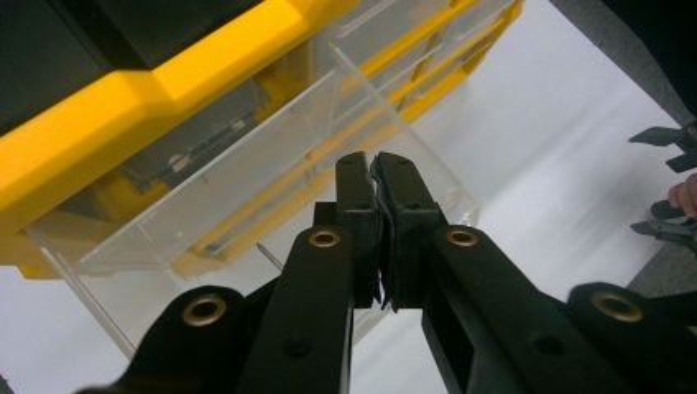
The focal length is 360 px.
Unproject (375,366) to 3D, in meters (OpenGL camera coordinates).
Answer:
(0.030, -0.188, -0.393)

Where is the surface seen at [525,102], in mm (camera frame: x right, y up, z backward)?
(235, 126, -472)

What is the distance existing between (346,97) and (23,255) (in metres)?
0.136

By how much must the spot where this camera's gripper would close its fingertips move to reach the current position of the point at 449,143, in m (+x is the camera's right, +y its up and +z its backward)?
(0.123, 0.063, -0.344)

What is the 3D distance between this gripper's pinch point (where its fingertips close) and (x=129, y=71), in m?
0.080

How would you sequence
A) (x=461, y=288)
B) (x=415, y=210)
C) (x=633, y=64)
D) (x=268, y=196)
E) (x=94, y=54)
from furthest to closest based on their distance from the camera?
(x=633, y=64) → (x=268, y=196) → (x=94, y=54) → (x=415, y=210) → (x=461, y=288)

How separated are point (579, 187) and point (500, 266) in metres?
0.471

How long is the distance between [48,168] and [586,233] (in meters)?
0.516

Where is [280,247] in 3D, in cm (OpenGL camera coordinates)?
(-7.8, -5.7, -40.8)

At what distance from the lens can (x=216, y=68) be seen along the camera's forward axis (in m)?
0.119

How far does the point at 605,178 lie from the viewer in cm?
45.9

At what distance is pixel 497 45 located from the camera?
0.485 metres

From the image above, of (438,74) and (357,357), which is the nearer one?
(438,74)

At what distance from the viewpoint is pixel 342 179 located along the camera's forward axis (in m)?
0.103

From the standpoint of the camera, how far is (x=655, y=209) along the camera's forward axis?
1.410 ft

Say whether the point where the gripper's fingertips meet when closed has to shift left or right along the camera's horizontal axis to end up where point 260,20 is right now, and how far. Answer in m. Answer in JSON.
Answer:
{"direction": "left", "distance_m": 0.035}

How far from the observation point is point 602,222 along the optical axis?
447 millimetres

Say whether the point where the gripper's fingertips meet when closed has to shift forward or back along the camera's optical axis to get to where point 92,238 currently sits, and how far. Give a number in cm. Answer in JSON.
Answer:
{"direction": "forward", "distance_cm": 4.4}

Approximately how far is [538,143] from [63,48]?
489 mm

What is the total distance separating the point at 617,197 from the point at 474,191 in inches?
7.46

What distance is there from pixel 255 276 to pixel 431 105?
0.294 metres

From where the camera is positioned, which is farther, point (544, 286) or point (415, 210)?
point (544, 286)

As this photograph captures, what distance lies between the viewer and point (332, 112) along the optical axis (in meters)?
0.177

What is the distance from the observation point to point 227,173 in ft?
0.480

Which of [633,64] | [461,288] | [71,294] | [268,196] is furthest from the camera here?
[633,64]

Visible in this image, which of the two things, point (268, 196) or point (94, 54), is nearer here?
point (94, 54)

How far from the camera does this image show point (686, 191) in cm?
37.2
